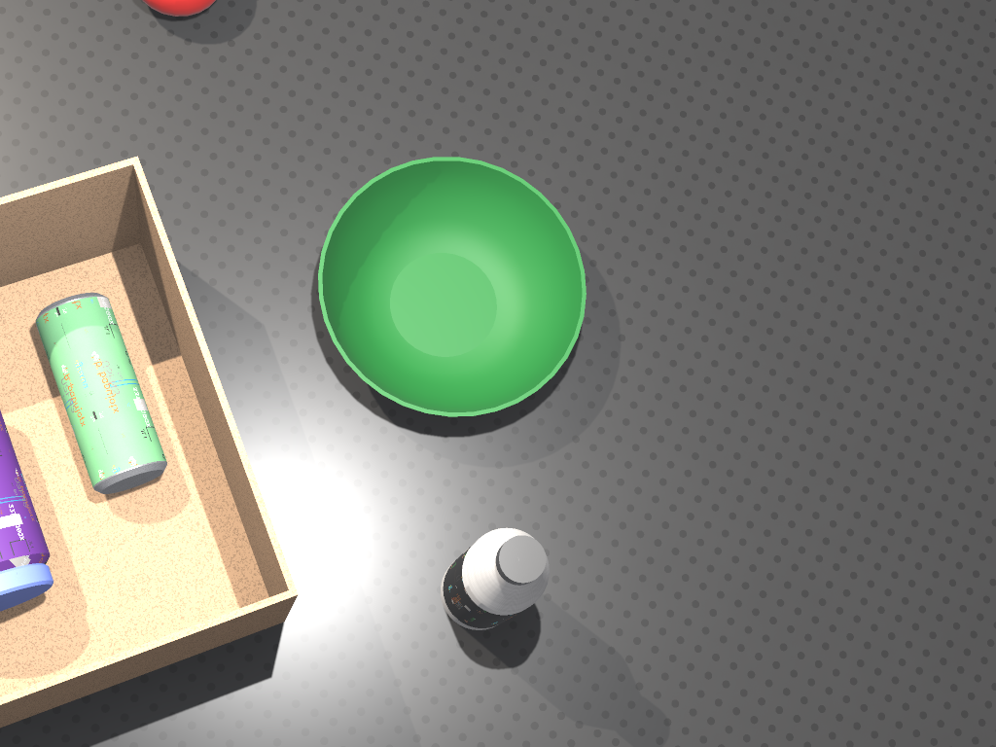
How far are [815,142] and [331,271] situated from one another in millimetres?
411

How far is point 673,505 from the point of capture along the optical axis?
1321 mm

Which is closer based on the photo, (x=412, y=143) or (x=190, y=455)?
(x=190, y=455)

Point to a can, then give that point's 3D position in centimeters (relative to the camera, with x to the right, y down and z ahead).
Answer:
[100,393], at (-27.2, 1.4, 121.4)

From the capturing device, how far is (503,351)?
1.318 meters

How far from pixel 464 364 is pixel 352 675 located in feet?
0.792

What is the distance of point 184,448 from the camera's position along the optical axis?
126.8 cm

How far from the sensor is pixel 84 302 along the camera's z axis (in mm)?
1229

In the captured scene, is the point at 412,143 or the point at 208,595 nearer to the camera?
the point at 208,595

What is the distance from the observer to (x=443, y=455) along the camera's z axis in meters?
1.301

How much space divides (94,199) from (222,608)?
29.8 cm

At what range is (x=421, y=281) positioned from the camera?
4.348 ft

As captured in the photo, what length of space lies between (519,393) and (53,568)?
34.9 centimetres

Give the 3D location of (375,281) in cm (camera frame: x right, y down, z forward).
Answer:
(-9.1, -6.8, 131.7)

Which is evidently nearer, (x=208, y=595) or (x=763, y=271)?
(x=208, y=595)

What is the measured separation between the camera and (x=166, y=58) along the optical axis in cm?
133.7

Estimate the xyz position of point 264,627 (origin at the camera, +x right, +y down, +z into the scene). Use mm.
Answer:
(-163, 177, 1238)

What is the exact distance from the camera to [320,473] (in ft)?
4.210
